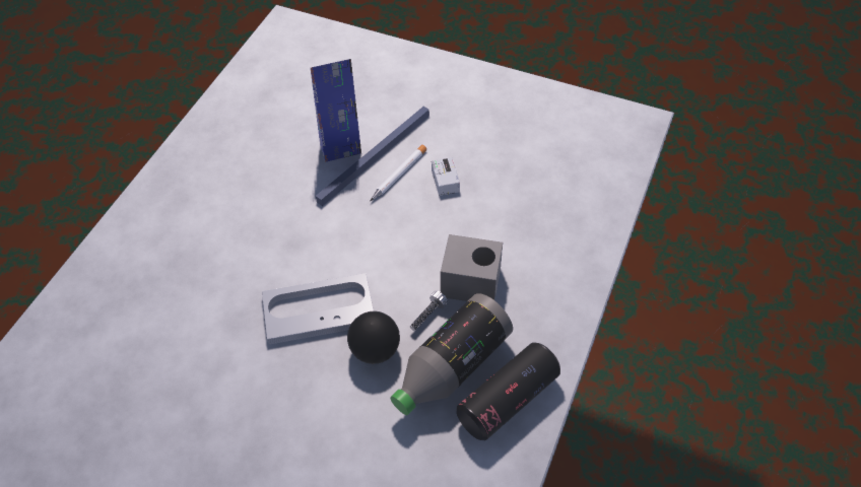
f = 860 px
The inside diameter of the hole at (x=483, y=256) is 3.1 cm.
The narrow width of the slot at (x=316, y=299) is 3.8 cm.
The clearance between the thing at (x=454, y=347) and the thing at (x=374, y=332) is 2.2 cm.
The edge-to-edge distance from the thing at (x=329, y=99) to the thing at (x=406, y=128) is 1.6 cm.
